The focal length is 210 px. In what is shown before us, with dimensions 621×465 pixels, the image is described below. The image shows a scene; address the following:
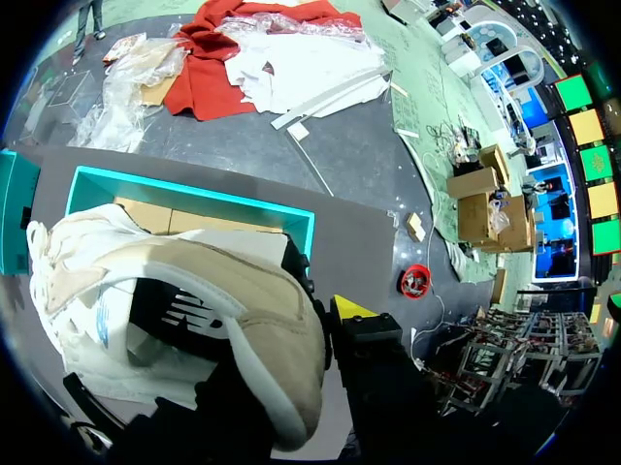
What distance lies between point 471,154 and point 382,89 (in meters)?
1.738

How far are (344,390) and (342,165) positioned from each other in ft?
4.183

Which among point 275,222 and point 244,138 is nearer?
point 275,222

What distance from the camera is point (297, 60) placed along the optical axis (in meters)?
1.222

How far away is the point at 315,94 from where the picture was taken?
132.0cm

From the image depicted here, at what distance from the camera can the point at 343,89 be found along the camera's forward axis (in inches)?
55.90

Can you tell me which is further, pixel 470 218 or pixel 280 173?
pixel 470 218

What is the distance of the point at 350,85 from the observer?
146.0 centimetres

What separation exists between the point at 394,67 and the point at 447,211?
183.9 cm

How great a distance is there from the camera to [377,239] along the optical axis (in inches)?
18.40

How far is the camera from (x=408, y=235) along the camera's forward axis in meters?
1.536

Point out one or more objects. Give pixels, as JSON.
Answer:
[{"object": "shoe", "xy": [174, 281]}]

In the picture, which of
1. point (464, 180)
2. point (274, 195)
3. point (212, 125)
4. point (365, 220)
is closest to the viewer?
point (274, 195)

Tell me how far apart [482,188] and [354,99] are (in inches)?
58.00

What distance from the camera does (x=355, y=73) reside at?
1.484m

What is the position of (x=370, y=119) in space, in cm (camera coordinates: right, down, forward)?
(47.7, -86.7, 151.6)

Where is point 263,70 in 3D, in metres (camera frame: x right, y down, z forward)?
(-0.352, -1.091, 1.136)

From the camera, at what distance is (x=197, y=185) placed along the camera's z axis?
0.334 m
